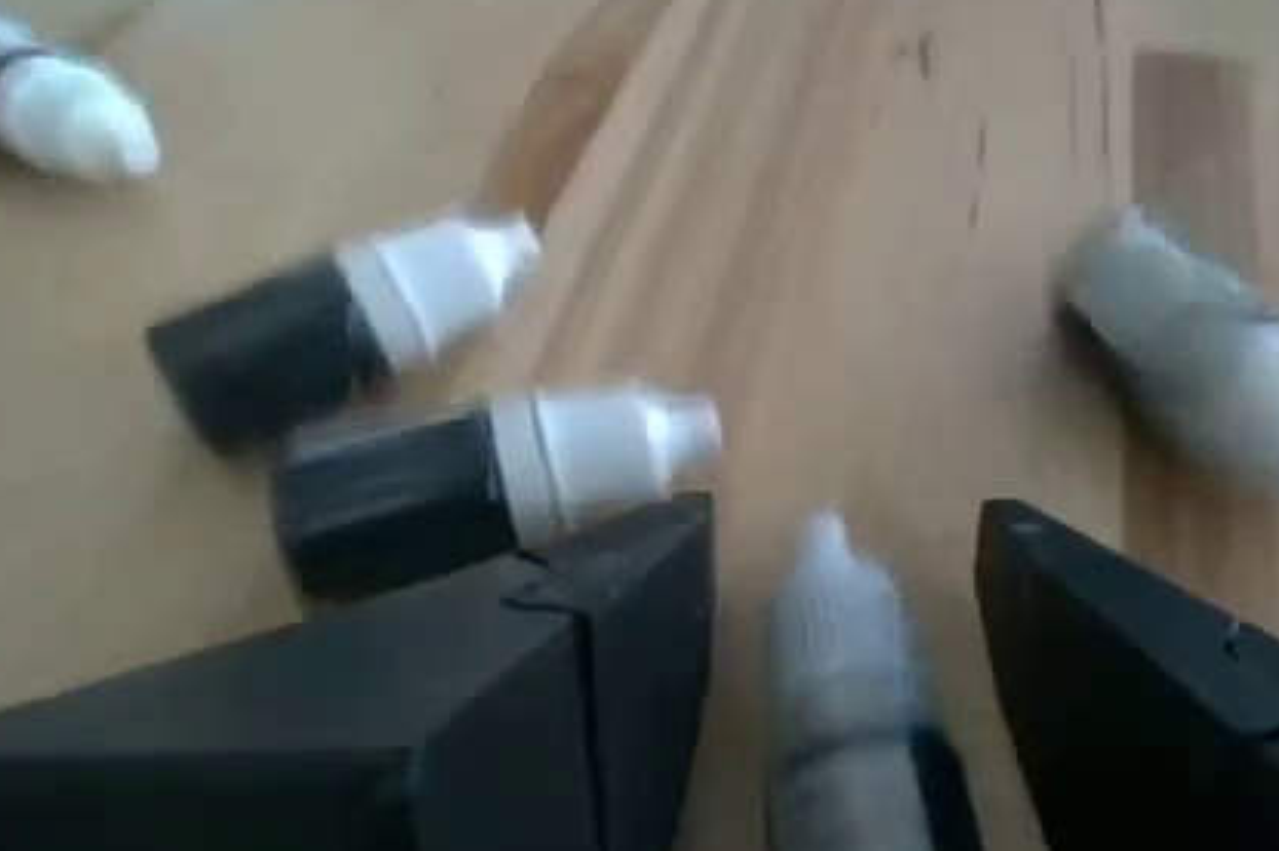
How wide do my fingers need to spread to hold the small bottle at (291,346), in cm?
Approximately 1.8 centimeters.
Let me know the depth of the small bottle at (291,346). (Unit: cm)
Approximately 12.3 centimeters.
